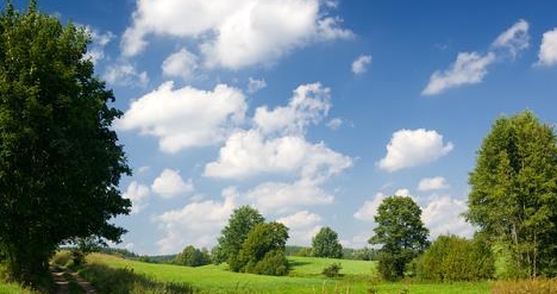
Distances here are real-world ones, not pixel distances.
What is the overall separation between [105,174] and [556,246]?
39.2m

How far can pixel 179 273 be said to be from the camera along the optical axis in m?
70.0

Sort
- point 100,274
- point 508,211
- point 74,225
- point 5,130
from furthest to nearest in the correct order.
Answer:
point 508,211
point 100,274
point 74,225
point 5,130

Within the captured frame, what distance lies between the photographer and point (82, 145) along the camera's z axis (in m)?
30.2

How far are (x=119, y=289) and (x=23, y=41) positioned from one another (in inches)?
616

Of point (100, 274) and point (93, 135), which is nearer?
point (93, 135)

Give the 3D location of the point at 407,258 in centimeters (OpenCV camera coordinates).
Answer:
(1701, 1483, 6752)

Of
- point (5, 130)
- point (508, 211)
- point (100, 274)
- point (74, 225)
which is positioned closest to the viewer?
point (5, 130)

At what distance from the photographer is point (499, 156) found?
50130mm

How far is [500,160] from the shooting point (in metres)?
50.4

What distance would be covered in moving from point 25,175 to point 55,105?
440 cm

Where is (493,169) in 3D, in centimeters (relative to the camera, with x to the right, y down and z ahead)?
(2121, 228, 5137)

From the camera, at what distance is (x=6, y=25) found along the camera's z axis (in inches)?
1176

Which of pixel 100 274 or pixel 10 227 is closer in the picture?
pixel 10 227

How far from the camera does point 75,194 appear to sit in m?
29.8

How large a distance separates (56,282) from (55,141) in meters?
18.2

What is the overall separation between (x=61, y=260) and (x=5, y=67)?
46.9 meters

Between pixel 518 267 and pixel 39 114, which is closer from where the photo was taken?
pixel 39 114

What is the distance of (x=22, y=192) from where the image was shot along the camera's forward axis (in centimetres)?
2794

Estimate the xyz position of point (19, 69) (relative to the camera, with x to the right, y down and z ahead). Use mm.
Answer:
(-14524, -4342, 27675)

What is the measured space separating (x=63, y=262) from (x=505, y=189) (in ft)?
180

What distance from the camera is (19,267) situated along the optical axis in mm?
30738

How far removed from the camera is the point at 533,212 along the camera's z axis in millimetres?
46948
